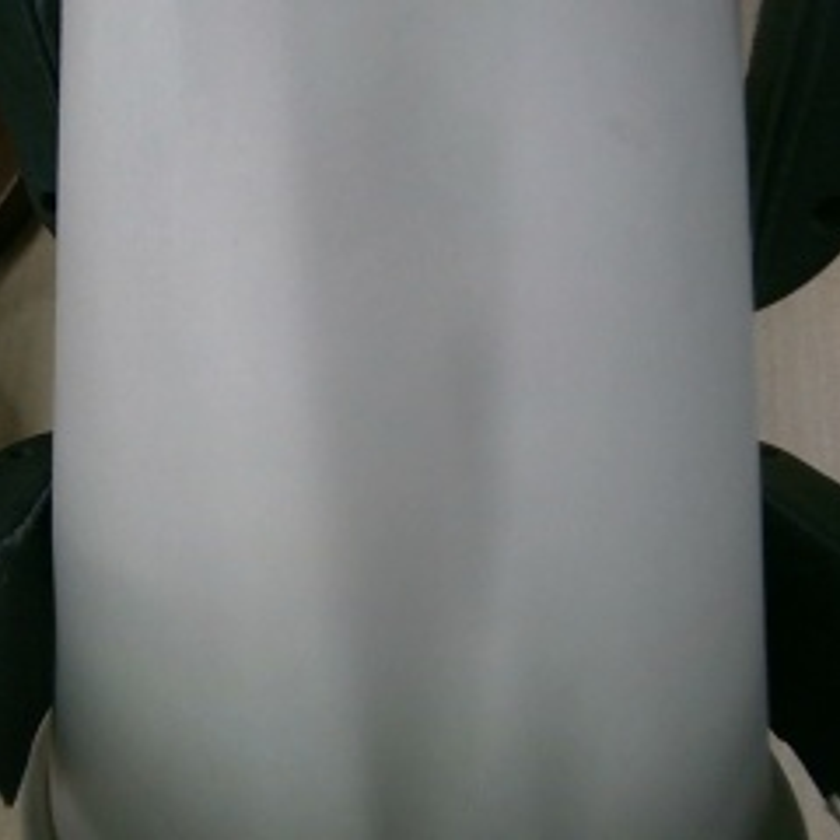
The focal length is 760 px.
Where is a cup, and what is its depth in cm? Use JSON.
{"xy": [407, 421], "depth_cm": 5.5}
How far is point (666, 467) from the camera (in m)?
0.057
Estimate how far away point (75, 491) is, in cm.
6.7
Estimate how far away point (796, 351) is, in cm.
15.0
